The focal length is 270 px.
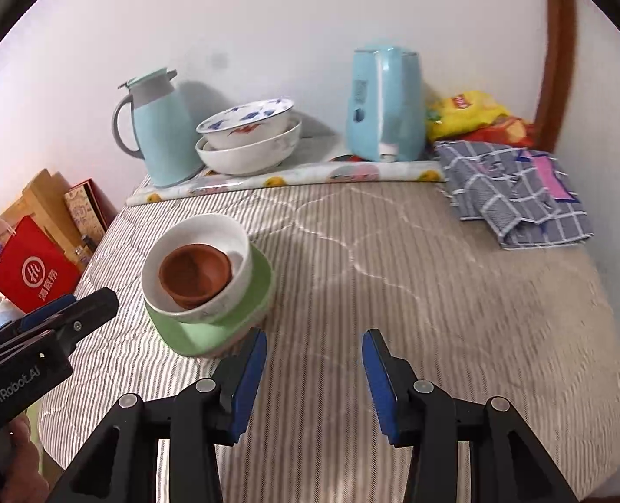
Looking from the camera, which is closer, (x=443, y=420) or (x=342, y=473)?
(x=443, y=420)

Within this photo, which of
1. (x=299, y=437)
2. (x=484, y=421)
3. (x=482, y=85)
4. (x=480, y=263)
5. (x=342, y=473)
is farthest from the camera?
(x=482, y=85)

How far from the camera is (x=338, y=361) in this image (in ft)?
0.760

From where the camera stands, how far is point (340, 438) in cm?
18.4

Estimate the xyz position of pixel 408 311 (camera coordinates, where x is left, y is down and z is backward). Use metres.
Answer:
(-0.101, 0.061, -0.256)

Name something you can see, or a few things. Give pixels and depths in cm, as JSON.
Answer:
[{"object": "folded checked cloth", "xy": [513, 193], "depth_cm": 30.4}, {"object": "white bowl", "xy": [218, 231], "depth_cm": 27.2}, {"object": "brown bowls", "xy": [193, 273], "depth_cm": 25.5}, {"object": "green plate", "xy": [204, 331], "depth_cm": 24.9}]

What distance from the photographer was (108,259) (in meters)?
0.373

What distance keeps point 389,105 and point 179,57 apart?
17.44 inches

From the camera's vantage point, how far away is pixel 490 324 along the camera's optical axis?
0.230 metres

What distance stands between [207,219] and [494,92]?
627 millimetres

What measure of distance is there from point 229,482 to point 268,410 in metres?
0.083

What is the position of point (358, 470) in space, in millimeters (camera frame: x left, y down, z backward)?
(-40, 179, -163)

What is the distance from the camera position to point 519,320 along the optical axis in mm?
224

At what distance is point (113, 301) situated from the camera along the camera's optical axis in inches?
4.77

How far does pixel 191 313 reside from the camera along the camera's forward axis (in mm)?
205

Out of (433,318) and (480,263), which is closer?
(433,318)

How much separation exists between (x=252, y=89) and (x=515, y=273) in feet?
1.832

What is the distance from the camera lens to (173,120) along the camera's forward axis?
409 millimetres
